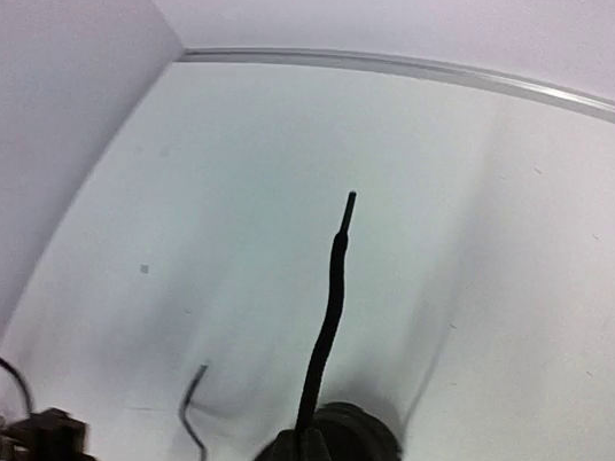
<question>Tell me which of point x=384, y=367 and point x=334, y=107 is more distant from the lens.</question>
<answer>Point x=334, y=107.</answer>
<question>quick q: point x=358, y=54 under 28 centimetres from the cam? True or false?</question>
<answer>False.</answer>
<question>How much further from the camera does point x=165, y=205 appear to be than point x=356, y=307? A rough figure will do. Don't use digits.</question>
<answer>Fourteen centimetres.</answer>
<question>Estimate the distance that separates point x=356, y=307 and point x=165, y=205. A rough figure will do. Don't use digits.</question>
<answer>Twenty-nine centimetres.</answer>
